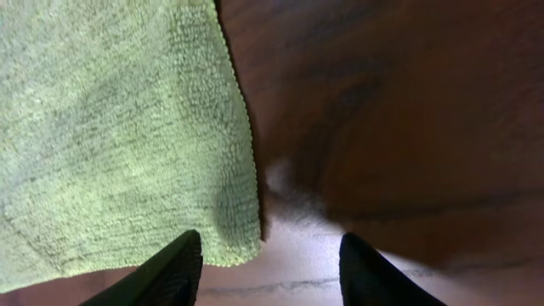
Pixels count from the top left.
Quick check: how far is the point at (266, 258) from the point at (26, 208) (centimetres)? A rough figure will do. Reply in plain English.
The distance from the point at (266, 258) to the point at (26, 208) is 15 cm.

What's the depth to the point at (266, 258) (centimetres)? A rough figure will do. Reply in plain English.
Looking through the camera, the point at (266, 258) is about 11 cm away.

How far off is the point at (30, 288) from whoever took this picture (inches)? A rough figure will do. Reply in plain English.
From the lens, the point at (30, 288) is about 7 in away.

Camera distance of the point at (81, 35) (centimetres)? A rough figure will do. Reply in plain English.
From the lens, the point at (81, 35) is about 12 cm away.

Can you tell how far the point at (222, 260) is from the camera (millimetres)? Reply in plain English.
The estimated depth of the point at (222, 260) from the camera is 121 mm.

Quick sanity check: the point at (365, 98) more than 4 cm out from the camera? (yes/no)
Yes

